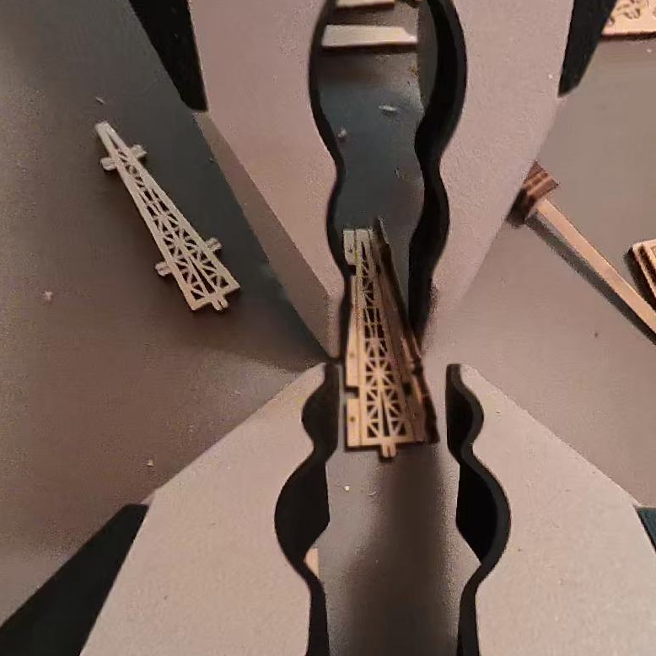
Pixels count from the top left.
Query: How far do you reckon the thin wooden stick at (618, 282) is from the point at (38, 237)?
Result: 5.9 inches
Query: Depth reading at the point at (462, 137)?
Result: 5.3 inches
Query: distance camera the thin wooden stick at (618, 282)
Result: 7.0 inches
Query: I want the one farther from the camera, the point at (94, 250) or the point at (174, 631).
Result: the point at (94, 250)
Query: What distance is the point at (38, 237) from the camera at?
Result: 7.1 inches
